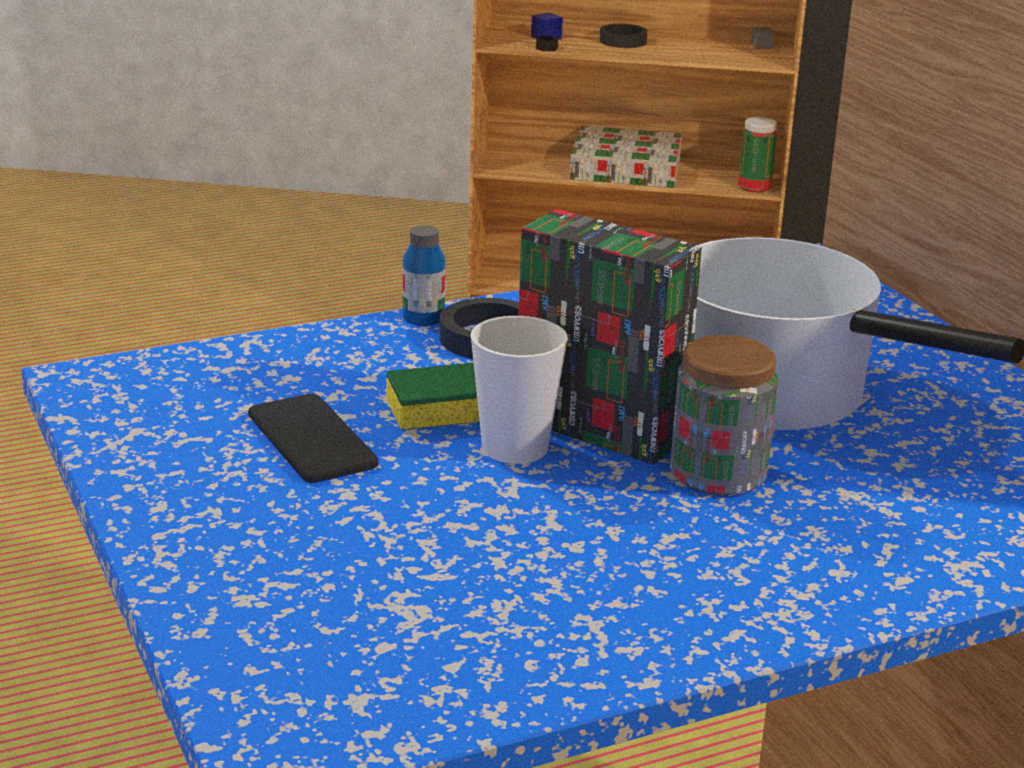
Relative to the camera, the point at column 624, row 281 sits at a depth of 5 feet.
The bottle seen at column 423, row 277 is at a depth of 6 feet.
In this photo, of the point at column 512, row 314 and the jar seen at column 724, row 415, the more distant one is the point at column 512, row 314.
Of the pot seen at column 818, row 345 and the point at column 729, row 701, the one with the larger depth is the pot seen at column 818, row 345.
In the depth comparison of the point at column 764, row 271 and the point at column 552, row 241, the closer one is the point at column 552, row 241.
